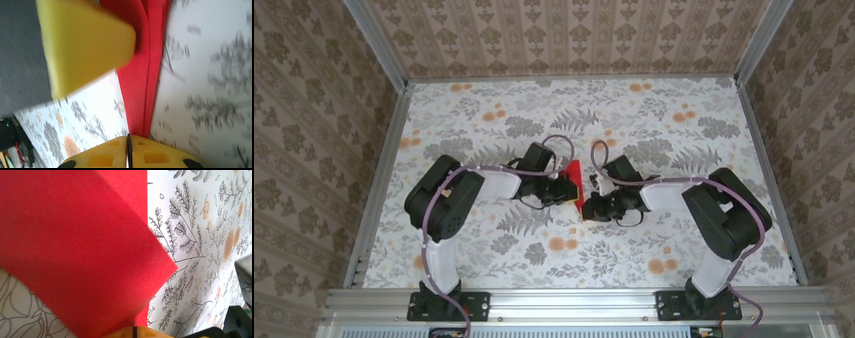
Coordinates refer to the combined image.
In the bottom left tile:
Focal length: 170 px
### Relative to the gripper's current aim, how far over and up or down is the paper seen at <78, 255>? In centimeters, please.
left by 2.0 cm, up by 5.2 cm

